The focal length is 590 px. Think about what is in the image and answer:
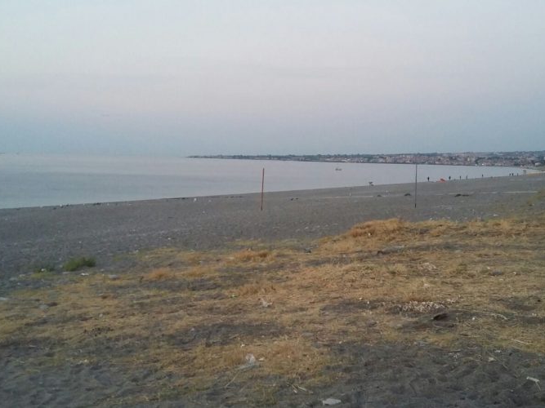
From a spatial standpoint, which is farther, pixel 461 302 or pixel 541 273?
pixel 541 273

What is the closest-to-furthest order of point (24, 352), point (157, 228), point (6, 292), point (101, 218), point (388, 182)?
point (24, 352), point (6, 292), point (157, 228), point (101, 218), point (388, 182)

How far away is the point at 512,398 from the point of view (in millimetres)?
4374

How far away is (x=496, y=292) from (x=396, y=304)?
1.36 meters

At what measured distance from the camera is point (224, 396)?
4.79 m

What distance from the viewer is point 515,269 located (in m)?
8.74

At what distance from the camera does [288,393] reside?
186 inches

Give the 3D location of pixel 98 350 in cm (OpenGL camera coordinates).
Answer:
(-187, -158, -644)

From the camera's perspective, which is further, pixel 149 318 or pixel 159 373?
pixel 149 318

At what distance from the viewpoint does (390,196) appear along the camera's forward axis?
118 feet

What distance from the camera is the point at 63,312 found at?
8.25m

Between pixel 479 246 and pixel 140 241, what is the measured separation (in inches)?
396

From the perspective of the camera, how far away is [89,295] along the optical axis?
372 inches

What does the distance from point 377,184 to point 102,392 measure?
59379mm

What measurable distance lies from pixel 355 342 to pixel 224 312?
227 cm

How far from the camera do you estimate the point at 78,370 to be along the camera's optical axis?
19.1ft

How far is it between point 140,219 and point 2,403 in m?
21.8

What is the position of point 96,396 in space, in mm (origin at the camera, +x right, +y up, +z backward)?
(-1490, -1635, -5085)

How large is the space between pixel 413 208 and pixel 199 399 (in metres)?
20.8

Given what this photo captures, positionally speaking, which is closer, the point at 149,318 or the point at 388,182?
the point at 149,318

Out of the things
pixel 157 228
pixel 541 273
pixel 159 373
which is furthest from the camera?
pixel 157 228

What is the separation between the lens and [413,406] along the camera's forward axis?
4.34 meters

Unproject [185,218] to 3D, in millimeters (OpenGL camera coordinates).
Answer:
(-3802, -624, -25954)
